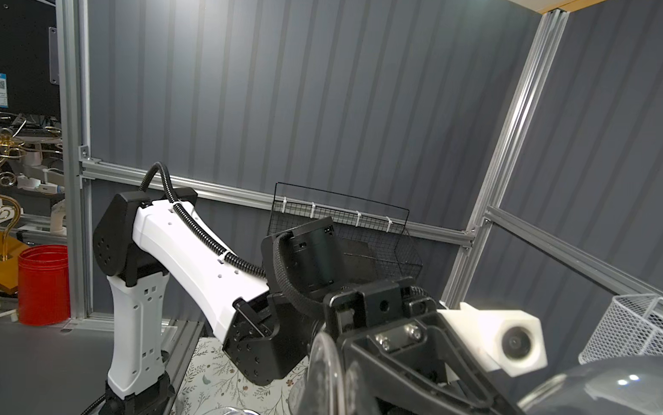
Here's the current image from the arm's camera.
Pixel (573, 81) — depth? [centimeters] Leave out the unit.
64.0

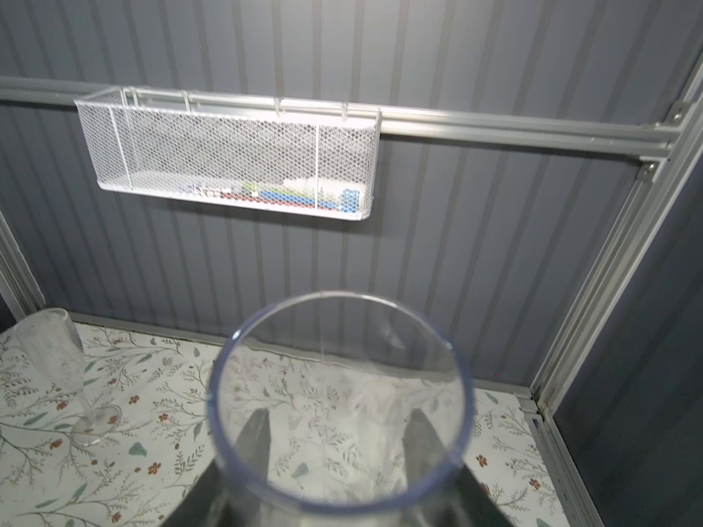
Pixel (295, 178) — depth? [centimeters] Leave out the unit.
39.2

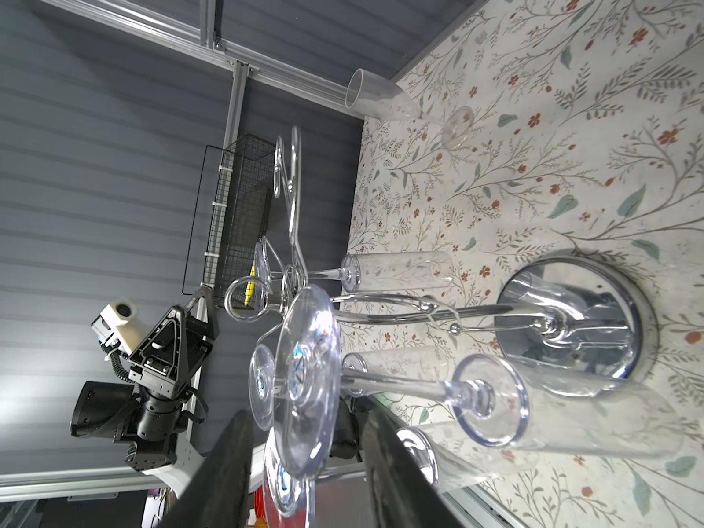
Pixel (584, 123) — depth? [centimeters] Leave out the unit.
38.4

